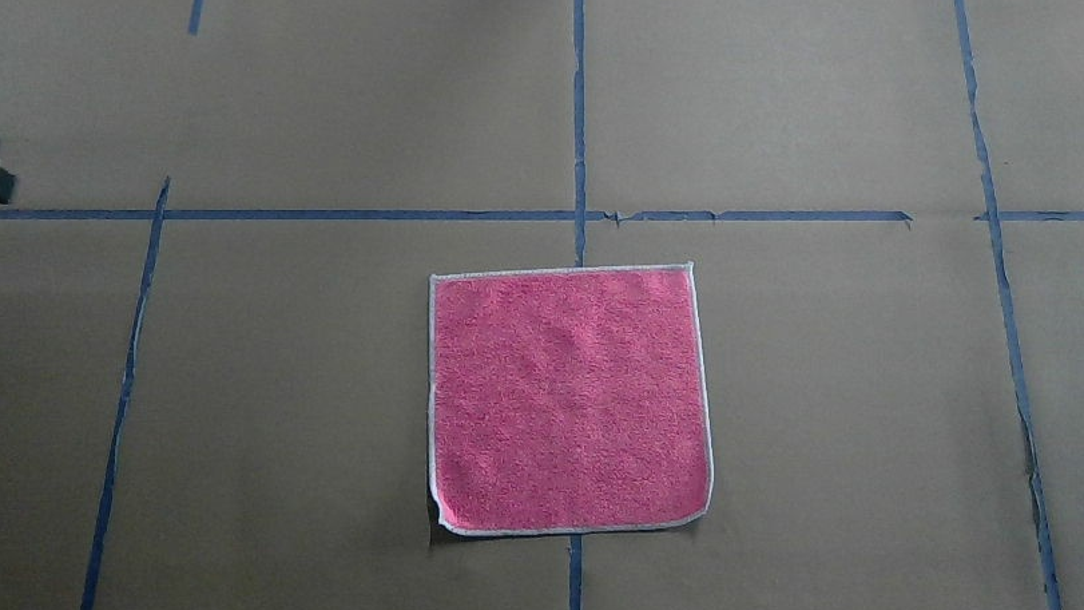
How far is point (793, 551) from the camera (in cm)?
78.8
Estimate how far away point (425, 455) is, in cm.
81.4
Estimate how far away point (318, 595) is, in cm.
76.7
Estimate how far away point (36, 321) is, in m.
0.85
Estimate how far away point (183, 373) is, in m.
0.83
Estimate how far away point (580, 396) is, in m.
0.83
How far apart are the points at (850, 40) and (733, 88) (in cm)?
14.1
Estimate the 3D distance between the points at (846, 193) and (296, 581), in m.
0.61
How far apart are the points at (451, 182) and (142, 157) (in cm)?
30.3
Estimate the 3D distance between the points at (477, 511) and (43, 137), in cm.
58.2
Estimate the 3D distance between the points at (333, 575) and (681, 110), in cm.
54.6
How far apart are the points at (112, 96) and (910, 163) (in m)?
0.80
